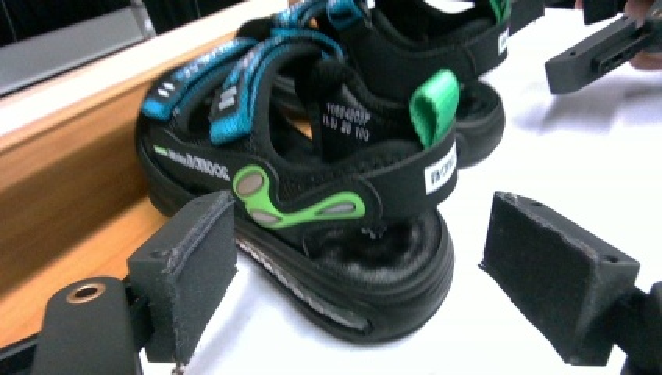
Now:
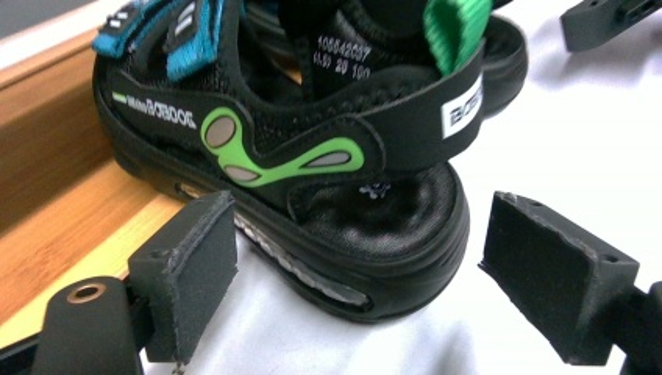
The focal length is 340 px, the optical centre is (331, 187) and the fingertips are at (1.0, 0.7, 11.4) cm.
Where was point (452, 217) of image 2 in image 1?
[437, 254]
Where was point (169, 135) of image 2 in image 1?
[204, 183]
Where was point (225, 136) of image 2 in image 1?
[254, 187]
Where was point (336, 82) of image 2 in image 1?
[341, 139]
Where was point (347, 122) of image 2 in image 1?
[353, 181]
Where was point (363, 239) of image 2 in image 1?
[364, 272]
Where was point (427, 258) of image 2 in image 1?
[417, 288]
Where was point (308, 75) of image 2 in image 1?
[317, 132]
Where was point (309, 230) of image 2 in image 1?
[320, 264]
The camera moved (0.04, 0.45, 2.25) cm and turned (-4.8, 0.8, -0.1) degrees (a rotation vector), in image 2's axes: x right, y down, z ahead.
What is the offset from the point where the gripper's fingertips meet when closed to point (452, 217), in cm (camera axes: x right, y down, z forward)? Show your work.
In image 1: (437, 254)
Lens distortion: small, but the parallax is too slight for a reliable depth
Depth ≈ 11.1 cm
Right of the camera = (x − centre x) × depth ÷ focal length = (452 − 331) × 11.1 ÷ 340 = 4.0 cm
Down from the camera = (y − centre y) × depth ÷ focal length = (217 − 187) × 11.1 ÷ 340 = 1.0 cm
Offset = (right, down, depth) − fingertips = (4.0, 1.0, 11.1) − (1.0, 0.7, 11.4) = (3.0, 0.3, -0.3) cm
If I closed now, would that point be between the fingertips? maybe
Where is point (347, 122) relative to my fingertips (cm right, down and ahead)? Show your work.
In image 1: (353, 181)
Lens distortion: small
With the camera's turn undone = (353, 181) rotated by (4.8, -0.8, 0.1) degrees = (348, 152)
Shift in y = 152 − 122 = 30 px
Pixels from centre = 152 − 187 = -35 px
Depth = (focal length × move down − pixels from centre × move ahead) ÷ shift = (340 × 0.45 − (-35) × 2.25) ÷ 30 = (153 − (-78.75)) ÷ 30 = 231.75 ÷ 30 = 7.7 cm
Right of the camera = (x − centre x) × depth ÷ focal length = (347 − 331) × 7.7 ÷ 340 = 0.4 cm
Down from the camera = (y − centre y) × depth ÷ focal length = (122 − 187) × 7.7 ÷ 340 = -1.5 cm
Offset = (right, down, depth) − fingertips = (0.4, -1.5, 7.7) − (1.0, 0.7, 11.4) = (-0.6, -2.2, -3.7) cm
If I closed now, would that point be between the fingertips? no
